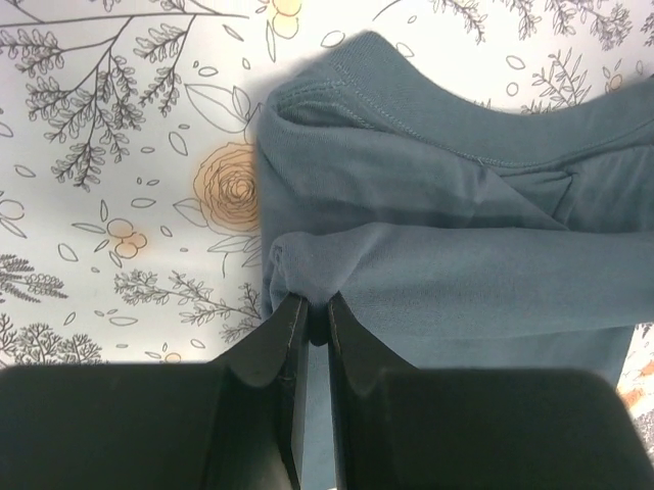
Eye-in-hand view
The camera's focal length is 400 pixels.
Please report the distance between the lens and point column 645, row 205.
Point column 645, row 205 sits about 0.223 metres away.
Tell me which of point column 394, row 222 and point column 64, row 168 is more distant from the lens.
Farther: point column 394, row 222
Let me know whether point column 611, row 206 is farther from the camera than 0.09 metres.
Yes.
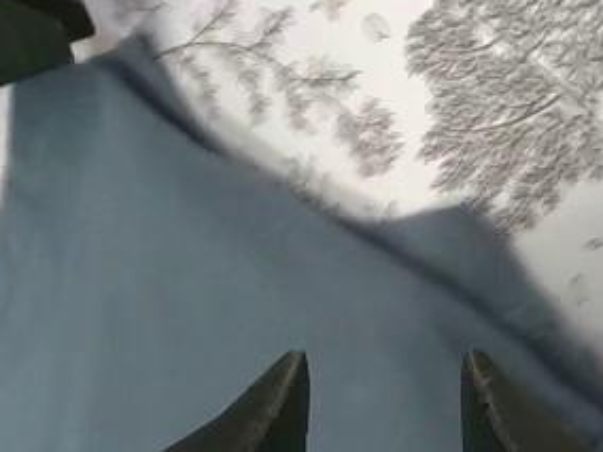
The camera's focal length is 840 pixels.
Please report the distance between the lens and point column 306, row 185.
Point column 306, row 185 sits about 0.223 metres away.
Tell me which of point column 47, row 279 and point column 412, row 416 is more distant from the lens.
Farther: point column 47, row 279
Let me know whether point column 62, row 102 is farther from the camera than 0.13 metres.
Yes.
